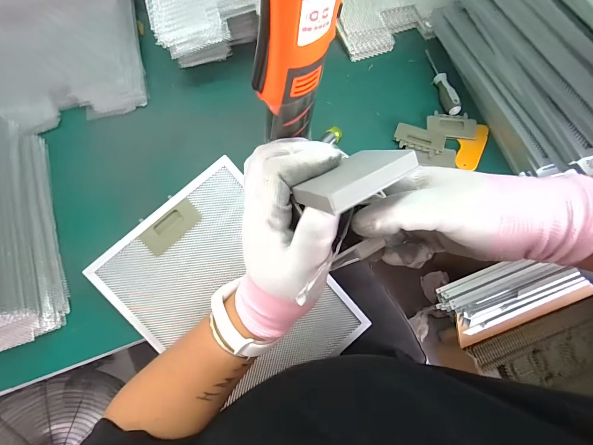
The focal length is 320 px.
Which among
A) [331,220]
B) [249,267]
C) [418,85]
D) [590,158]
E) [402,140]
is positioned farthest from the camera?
[418,85]

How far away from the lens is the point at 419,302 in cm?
120.8

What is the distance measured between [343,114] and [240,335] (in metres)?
0.456

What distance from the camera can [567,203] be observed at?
17.7 cm

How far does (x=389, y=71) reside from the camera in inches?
24.46

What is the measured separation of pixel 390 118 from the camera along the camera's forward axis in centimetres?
58.4

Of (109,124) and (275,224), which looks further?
(109,124)

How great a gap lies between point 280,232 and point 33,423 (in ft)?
3.285

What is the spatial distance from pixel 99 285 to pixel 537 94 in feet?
2.139

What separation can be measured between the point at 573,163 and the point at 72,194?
819mm

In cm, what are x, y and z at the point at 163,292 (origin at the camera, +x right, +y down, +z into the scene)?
(-19.1, 10.1, 45.6)

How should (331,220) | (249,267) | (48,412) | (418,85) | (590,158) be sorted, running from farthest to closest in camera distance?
(48,412) > (418,85) > (590,158) > (249,267) > (331,220)

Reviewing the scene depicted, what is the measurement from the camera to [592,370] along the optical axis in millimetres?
798

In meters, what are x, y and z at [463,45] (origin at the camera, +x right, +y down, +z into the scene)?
(0.281, -0.299, 0.535)

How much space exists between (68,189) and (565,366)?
124.4cm

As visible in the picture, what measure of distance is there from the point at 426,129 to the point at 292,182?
17.81 inches

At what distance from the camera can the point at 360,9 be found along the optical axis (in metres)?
0.631

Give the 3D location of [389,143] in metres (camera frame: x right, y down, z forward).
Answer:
(0.163, -0.140, 0.559)

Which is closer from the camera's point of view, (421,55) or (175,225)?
(175,225)

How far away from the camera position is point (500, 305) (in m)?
0.628

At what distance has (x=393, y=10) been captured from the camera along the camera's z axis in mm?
642

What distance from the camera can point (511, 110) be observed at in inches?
18.62
